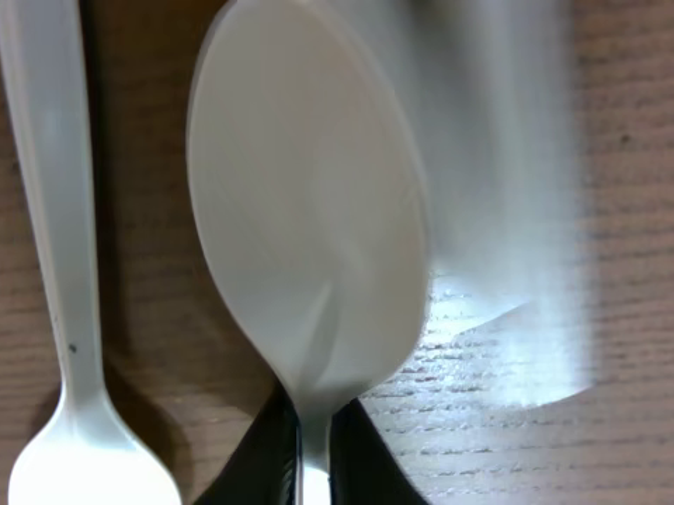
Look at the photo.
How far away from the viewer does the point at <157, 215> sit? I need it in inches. about 2.9 inches
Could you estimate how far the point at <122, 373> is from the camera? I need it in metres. about 0.088 metres
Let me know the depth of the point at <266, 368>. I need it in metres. about 0.089 metres
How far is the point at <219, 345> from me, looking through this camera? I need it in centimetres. about 8.6 centimetres
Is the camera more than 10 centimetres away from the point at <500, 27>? nope
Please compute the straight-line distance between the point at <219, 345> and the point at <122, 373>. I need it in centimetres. about 2.1 centimetres
